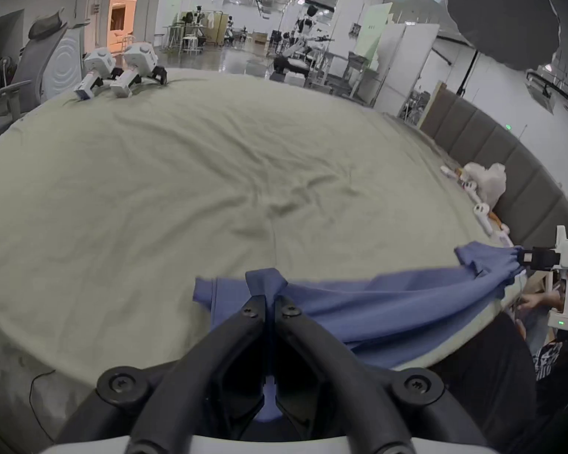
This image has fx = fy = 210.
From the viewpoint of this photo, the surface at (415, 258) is 316 millimeters away.
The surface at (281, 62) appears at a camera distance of 3039 millimeters.
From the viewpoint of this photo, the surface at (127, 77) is 416 millimeters away.
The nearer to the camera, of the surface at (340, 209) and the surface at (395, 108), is the surface at (340, 209).
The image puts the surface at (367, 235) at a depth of 318 millimeters.
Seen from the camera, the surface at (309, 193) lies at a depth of 342 millimeters.
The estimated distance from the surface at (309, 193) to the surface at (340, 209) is 57 millimeters.
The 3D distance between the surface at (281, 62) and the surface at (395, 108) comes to 2214 millimeters.
